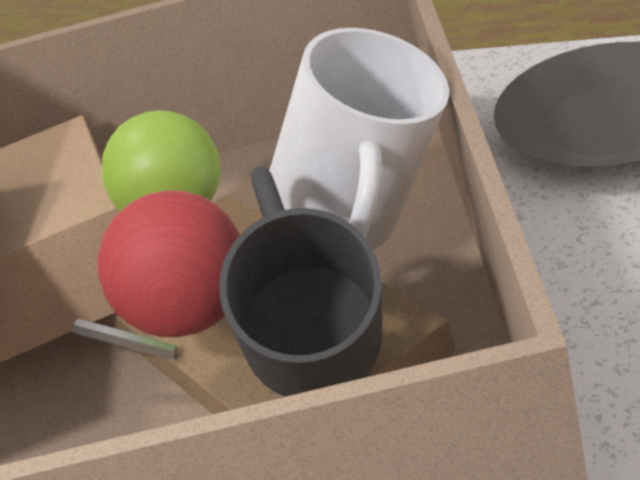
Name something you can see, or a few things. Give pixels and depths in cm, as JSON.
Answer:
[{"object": "mug", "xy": [302, 296], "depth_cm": 58.1}]

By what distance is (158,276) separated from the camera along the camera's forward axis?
531 millimetres

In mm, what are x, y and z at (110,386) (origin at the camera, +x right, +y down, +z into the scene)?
(-117, 82, 649)

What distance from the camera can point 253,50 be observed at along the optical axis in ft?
2.54

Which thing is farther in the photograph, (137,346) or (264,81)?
(264,81)

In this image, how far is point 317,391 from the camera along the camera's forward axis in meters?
0.44

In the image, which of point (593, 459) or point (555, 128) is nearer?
point (593, 459)

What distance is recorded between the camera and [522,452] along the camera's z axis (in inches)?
17.89

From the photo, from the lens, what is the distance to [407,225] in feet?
2.30

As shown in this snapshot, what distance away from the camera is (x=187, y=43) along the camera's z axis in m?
0.77

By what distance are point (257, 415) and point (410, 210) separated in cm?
30.1

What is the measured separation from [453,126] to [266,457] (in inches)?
9.52

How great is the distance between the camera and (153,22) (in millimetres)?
757

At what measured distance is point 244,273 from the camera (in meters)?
0.54

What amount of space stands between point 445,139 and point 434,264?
97 mm

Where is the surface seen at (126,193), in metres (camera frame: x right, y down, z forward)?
(-0.100, -0.024, 0.601)

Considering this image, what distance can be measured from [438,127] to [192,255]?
0.29m
